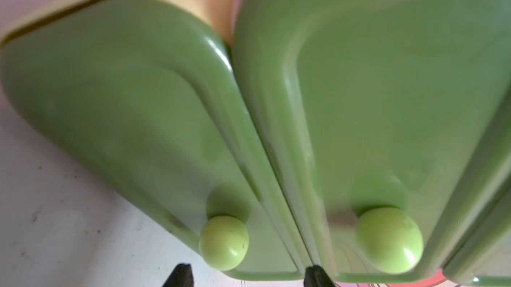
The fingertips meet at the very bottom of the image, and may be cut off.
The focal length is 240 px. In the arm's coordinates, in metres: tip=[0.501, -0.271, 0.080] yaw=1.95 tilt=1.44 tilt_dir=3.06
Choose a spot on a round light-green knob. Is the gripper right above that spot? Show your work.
Round light-green knob: pixel (387, 233)
Spot straight below the gripper: (126, 285)
Error right in the image ≈ 0.000 m
Error up in the image ≈ 0.013 m
Image right, in the arm's axes = (cos(yaw), sin(yaw)) = (cos(1.95), sin(1.95)) = (-0.370, 0.929)
Image up, in the arm's axes = (-sin(yaw), cos(yaw)) = (-0.929, -0.370)
Move = error right × image right + error up × image up = 0.000 × (-0.370, 0.929) + 0.013 × (-0.929, -0.370) = (-0.012, -0.005) m
Goal = tip + move = (0.501, -0.271) + (-0.012, -0.005) = (0.489, -0.276) m
Distance to move = √((-0.012)² + (-0.005)²) = 0.013 m
Lined up (within 0.02 m)? 0.013 < 0.02, so yes
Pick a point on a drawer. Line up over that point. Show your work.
Drawer: pixel (416, 44)
Spot straight below the gripper: (126, 285)
Error right in the image ≈ -0.066 m (as if seen from straight overhead; perspective puts the point's pixel right of the landing spot)
Error up in the image ≈ 0.029 m
Image right, in the arm's axes = (cos(yaw), sin(yaw)) = (cos(1.95), sin(1.95)) = (-0.370, 0.929)
Image up, in the arm's axes = (-sin(yaw), cos(yaw)) = (-0.929, -0.370)
Move = error right × image right + error up × image up = -0.066 × (-0.370, 0.929) + 0.029 × (-0.929, -0.370) = (-0.003, -0.072) m
Goal = tip + move = (0.501, -0.271) + (-0.003, -0.072) = (0.498, -0.343) m
Distance to move = √((-0.003)² + (-0.072)²) = 0.072 m
Already lined up (within 0.02 m)? 0.072 ≥ 0.02, so no
